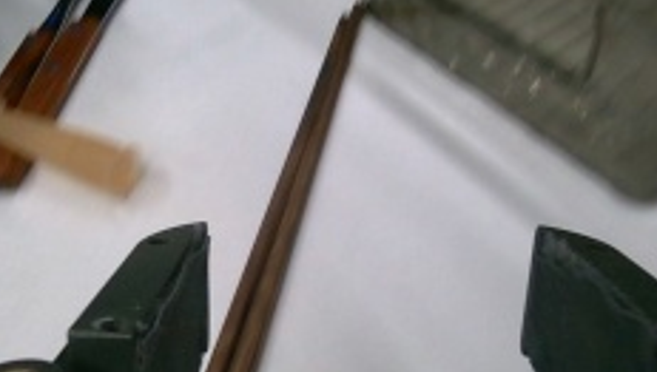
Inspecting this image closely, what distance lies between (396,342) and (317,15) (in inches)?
6.42

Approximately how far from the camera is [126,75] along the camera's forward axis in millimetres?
275

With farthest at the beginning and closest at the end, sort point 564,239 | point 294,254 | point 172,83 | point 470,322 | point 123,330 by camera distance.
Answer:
point 172,83 → point 294,254 → point 470,322 → point 564,239 → point 123,330

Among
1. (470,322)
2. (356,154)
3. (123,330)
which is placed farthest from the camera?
(356,154)

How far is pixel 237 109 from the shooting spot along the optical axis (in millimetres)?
252

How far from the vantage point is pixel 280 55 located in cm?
27.0

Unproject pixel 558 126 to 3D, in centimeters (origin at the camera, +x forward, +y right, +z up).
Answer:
(21.2, 7.7, 2.0)

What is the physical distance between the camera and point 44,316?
0.20 meters

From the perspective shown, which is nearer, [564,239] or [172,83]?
[564,239]

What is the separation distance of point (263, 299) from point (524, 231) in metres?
0.09

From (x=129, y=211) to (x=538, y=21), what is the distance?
15.3 cm

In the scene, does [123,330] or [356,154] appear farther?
[356,154]

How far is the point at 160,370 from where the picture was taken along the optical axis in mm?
73

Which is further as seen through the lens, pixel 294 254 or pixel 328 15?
pixel 328 15

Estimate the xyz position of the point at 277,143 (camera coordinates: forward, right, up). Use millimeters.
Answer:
(237, -20, 16)

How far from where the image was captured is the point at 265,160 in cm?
23.3

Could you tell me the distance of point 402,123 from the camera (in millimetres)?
236

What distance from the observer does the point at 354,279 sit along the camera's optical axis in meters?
0.20

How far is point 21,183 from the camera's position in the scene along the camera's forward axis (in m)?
0.24

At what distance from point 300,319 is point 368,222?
41mm

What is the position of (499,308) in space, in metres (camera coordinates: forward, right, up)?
(0.184, 0.051, -0.037)

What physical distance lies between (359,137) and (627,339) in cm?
16.4

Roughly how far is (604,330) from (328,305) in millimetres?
117
